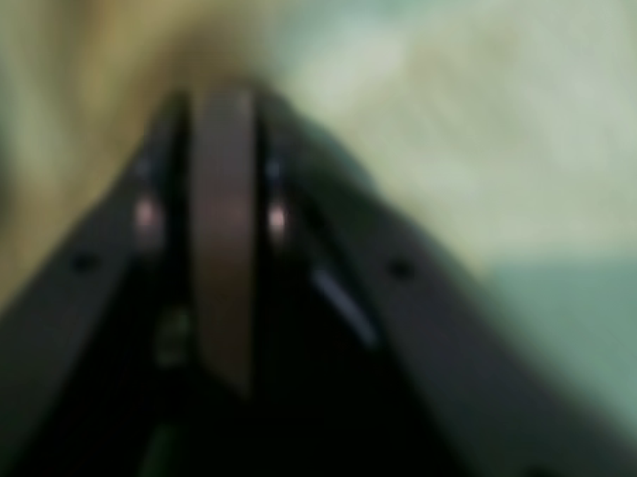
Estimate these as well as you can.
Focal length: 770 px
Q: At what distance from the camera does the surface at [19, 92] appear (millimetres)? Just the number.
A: 133
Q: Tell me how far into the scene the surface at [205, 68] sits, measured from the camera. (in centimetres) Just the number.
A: 13.1
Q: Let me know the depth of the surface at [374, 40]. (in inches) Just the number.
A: 5.0
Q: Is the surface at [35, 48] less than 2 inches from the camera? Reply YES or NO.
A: NO.
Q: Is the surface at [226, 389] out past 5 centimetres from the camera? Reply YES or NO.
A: YES.
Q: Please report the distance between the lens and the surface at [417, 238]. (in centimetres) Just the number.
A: 8.8
